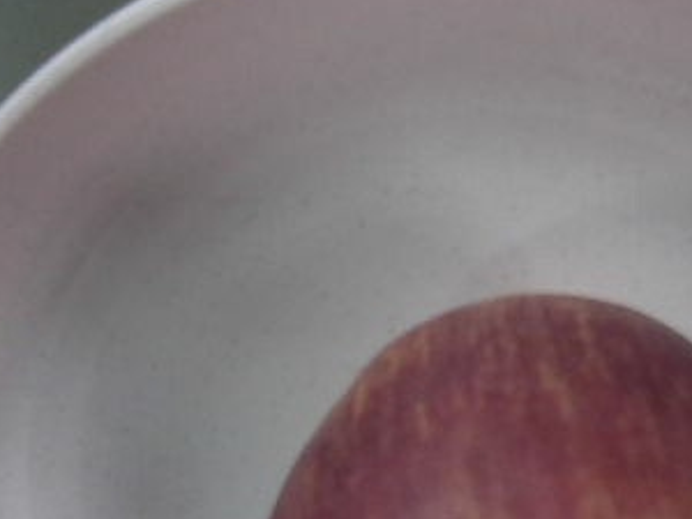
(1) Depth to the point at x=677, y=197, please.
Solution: The depth is 16.2 centimeters.
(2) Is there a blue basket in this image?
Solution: no
